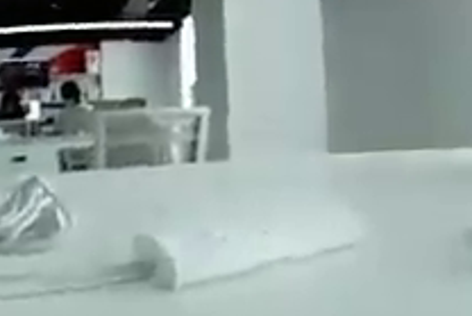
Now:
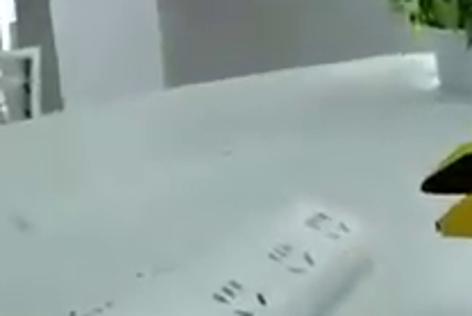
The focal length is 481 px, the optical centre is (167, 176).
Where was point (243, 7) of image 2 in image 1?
[405, 90]
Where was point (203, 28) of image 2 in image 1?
[367, 107]
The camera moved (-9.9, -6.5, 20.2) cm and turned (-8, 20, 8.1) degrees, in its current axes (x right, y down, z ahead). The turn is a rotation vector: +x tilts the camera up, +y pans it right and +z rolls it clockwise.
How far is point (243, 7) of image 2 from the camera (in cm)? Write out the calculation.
Same point in image 1: (405, 90)
Lens distortion: too large to triangulate
Depth by eye ≈ 308.8 cm
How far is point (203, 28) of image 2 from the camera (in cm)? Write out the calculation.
Same point in image 1: (367, 107)
Lens distortion: too large to triangulate
Depth by eye ≈ 347.9 cm
